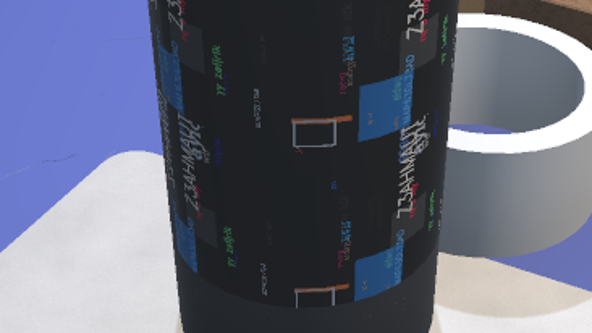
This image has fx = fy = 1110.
What depth would a depth sensor at the camera report for the spot at column 317, row 230? Use centimetres. Roughly is fine.
31 cm

nearer the camera? the spot at column 322, row 68 or the spot at column 400, row 273
the spot at column 322, row 68

does the camera sit more than 50 cm from the spot at column 259, row 178
(Y/N)
N

Where along the depth axis is the spot at column 282, row 196, counting from the camera? Use centimetres. Roughly is fine.
31 cm

what is distance of the spot at column 562, row 244 to the camera
Use centimetres. Roughly is fine.
41 cm

Estimate, in the real 3D scene, the distance from the spot at column 251, row 16 to the spot at column 322, row 68. Use centimetres. Roughly is fine.
2 cm

What's the distance from my viewpoint to the spot at column 251, row 16? Use centimetres. Roughly is fine.
27 cm

What distance separates the spot at column 400, row 273 from the spot at column 562, row 244? Use centimetres. Roughly is fine.
10 cm

